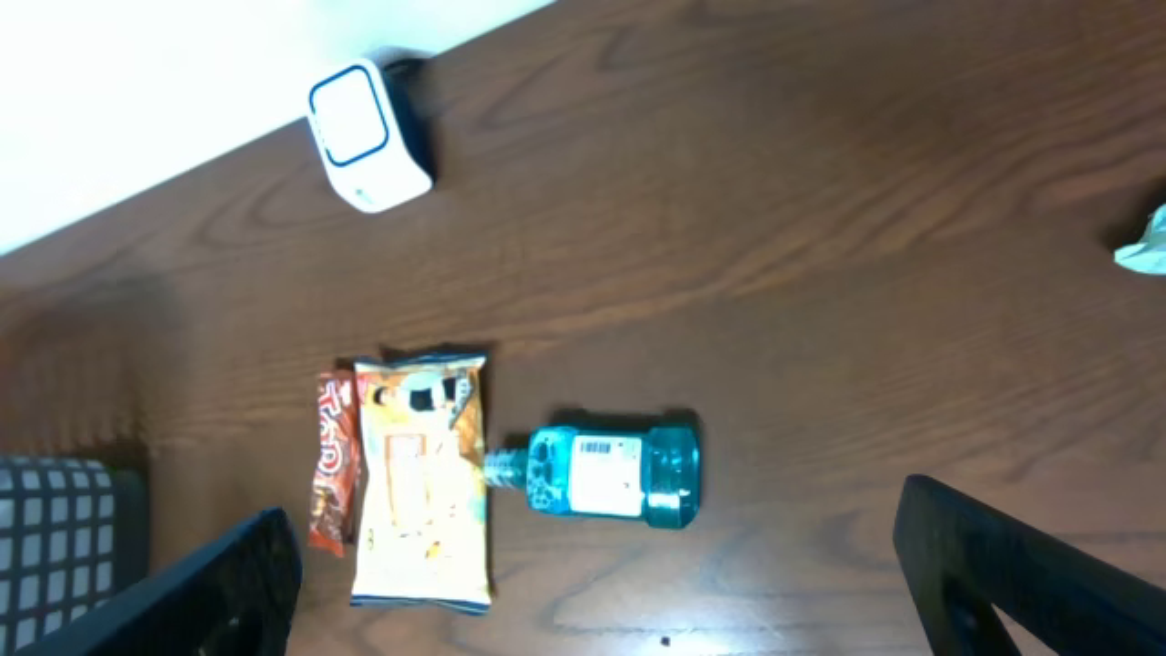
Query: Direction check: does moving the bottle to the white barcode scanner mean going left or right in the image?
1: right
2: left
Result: 2
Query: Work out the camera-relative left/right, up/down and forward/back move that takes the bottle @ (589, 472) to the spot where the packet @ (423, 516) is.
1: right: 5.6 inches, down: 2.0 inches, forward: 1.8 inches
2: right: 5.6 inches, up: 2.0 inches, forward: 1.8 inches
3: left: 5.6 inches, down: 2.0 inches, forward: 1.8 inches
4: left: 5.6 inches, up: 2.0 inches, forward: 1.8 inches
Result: 3
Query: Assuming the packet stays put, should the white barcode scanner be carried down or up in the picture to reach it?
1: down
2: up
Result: 1
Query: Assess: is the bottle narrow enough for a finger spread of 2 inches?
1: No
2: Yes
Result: 1
